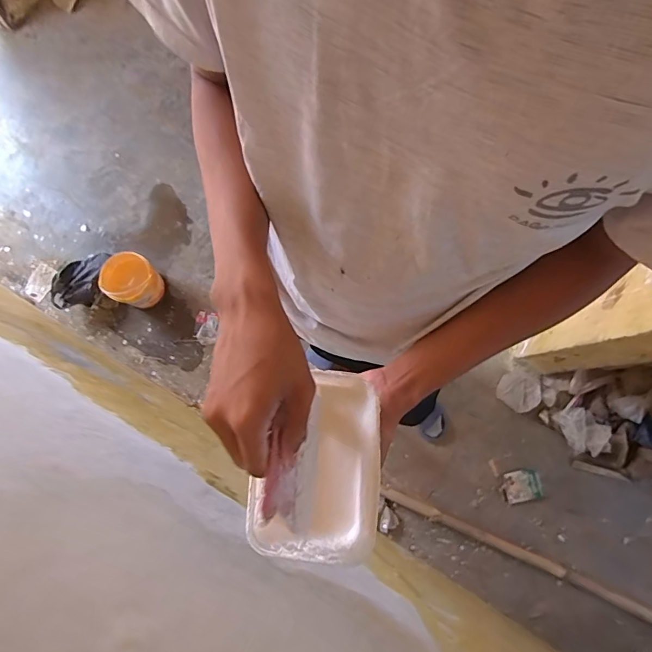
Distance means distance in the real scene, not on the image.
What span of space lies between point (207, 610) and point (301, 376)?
0.32m

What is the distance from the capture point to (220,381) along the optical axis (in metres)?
0.31

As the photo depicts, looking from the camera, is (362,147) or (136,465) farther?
(136,465)

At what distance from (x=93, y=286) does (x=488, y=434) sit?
4.413 ft

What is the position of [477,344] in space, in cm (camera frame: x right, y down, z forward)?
(15.1, 1.9, 42.6)

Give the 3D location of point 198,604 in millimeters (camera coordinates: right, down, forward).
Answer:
(-137, 302, 463)

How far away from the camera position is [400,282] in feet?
1.20

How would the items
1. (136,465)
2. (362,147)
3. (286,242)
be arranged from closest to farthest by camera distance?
(362,147) → (286,242) → (136,465)

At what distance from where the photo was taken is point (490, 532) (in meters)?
1.29

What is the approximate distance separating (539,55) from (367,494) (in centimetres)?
35.5

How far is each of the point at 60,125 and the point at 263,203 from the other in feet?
5.22

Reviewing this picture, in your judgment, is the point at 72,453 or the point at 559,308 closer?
the point at 559,308

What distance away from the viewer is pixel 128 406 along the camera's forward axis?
3.256ft

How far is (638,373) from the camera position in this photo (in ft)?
4.13

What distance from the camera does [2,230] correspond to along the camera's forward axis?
142.1 cm

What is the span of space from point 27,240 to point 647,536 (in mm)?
2194

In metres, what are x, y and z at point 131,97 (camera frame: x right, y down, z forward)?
(-0.720, -0.847, 1.585)

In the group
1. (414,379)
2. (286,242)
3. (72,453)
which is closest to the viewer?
(286,242)

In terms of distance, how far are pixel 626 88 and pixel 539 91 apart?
3.2cm

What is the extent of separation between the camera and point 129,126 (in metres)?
1.55

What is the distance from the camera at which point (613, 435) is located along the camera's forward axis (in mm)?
1304

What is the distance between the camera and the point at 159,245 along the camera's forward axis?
4.739 ft

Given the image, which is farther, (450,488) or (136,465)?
(450,488)
